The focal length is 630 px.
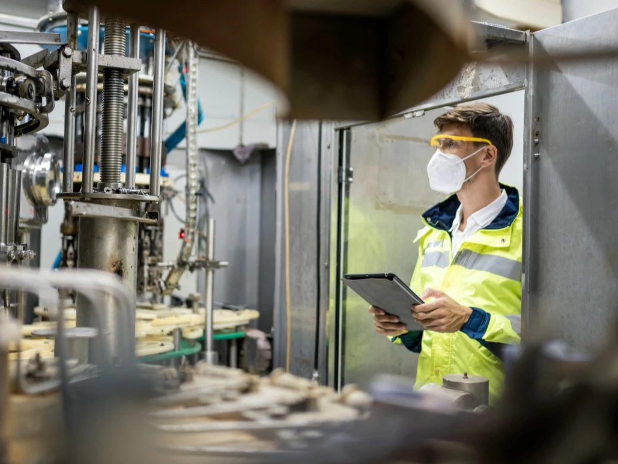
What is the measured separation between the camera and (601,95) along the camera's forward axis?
5.70 feet

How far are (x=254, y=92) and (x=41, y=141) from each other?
6.97 ft

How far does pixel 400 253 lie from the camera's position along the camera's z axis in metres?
2.95

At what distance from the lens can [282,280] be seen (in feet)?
9.99

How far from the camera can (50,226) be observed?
399 cm

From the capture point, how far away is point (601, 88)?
68.5 inches

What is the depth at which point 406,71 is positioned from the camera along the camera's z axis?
779mm

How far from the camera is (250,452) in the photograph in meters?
0.60

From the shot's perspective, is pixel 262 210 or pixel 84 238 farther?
pixel 262 210

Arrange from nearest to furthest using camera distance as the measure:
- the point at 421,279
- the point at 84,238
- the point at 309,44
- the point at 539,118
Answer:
the point at 309,44 → the point at 84,238 → the point at 539,118 → the point at 421,279

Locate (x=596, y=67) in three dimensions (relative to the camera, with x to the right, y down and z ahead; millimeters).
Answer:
(788, -451, 1754)

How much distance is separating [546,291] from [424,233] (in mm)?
662

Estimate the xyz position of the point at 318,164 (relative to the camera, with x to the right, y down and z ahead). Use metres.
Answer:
(0.04, -0.30, 2.80)

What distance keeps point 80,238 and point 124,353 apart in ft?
3.13

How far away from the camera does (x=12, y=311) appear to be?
1.89 metres

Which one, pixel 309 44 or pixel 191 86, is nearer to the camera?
pixel 309 44

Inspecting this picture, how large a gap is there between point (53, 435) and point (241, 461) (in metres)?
0.20

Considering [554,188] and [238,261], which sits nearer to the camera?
[554,188]

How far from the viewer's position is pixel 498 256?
2085mm

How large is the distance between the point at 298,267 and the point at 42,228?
194 centimetres

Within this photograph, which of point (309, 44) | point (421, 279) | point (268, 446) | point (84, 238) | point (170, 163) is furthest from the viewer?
point (170, 163)

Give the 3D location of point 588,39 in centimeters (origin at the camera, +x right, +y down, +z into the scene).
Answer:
(79, -54, 179)

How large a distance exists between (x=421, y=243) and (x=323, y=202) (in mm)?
519
